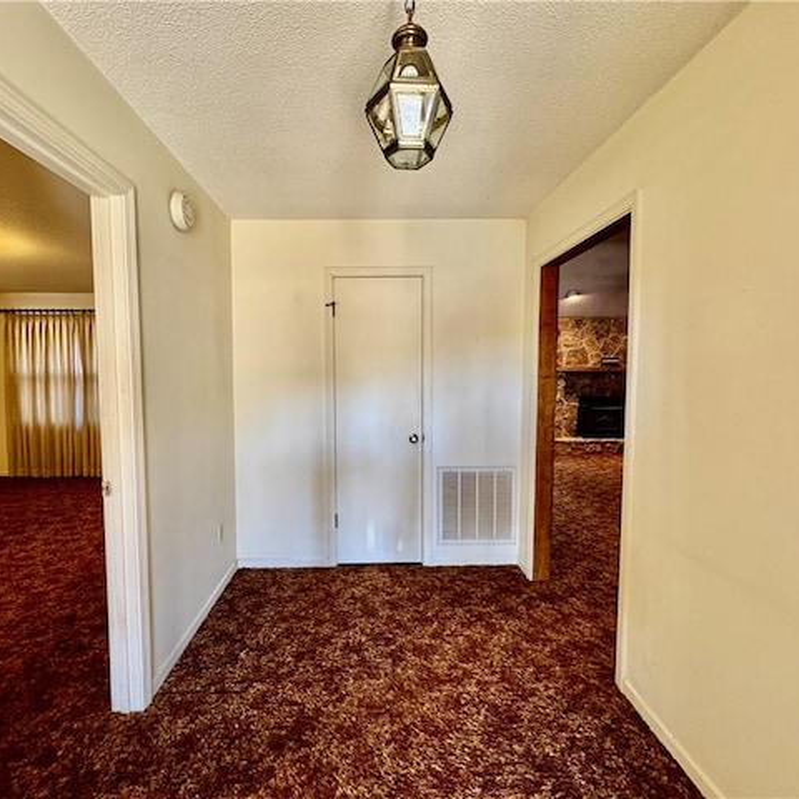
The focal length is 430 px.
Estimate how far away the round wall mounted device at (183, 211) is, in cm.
199.3
